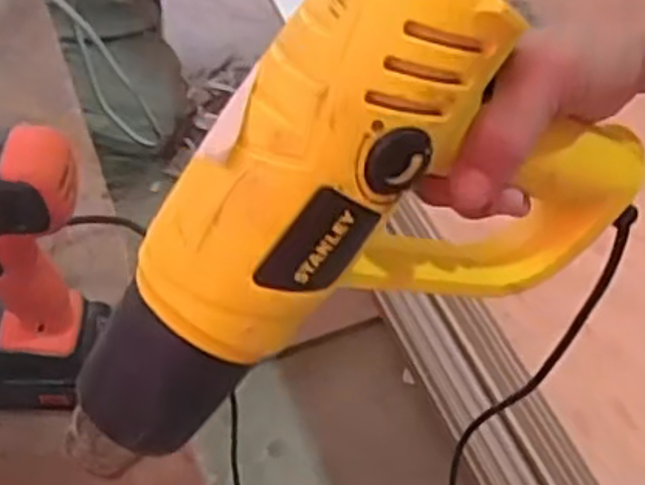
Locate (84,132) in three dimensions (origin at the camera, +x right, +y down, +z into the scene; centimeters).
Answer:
(-21.7, -10.0, 79.7)

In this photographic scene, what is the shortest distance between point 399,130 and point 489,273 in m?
0.139

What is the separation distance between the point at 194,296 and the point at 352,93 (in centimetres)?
9.4

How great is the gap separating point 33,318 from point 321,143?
1.054 ft

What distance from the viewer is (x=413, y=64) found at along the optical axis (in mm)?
301

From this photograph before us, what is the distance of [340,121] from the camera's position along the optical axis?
0.305 meters

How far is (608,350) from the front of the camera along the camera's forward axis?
3.391 feet

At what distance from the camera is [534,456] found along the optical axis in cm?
109.6

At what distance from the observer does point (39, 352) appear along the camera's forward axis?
0.575 metres

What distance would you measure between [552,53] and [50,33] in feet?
2.197

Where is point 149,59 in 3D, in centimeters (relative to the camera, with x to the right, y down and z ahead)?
(-37.0, -38.8, 188.2)

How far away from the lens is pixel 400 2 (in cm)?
29.6

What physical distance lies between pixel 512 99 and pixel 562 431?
0.736 meters

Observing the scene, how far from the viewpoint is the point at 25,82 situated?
2.784ft

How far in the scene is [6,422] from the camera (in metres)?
0.595

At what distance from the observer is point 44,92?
0.840 m

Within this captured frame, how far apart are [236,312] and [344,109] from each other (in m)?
0.085

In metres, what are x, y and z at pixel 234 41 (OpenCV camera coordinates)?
(-0.225, -0.511, 2.257)
